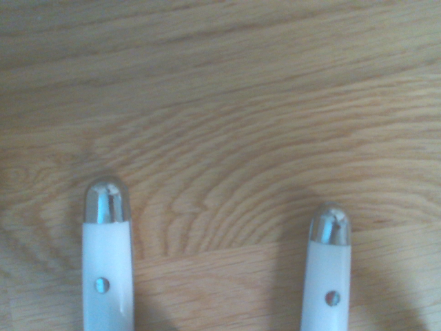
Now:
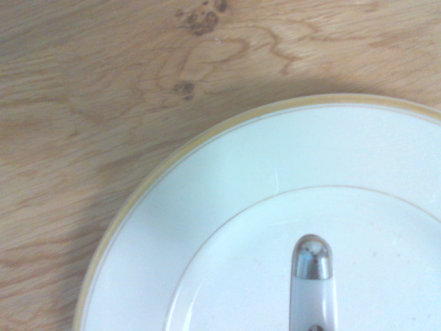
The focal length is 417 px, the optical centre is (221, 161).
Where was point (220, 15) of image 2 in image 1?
out of view
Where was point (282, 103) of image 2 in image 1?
out of view
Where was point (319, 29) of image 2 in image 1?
out of view
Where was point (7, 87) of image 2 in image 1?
out of view
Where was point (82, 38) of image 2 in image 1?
out of view
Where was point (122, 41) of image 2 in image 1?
out of view
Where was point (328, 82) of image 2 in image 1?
out of view
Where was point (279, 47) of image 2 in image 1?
out of view
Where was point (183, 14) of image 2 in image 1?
out of view
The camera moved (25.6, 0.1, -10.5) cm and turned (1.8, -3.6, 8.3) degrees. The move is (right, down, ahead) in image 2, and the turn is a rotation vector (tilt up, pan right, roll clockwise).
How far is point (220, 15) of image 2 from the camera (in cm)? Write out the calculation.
Same point in image 1: out of view, so can't triangulate
Depth ~ 24.2 cm
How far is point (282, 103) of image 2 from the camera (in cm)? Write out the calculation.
Same point in image 1: out of view, so can't triangulate
Depth ~ 21.4 cm
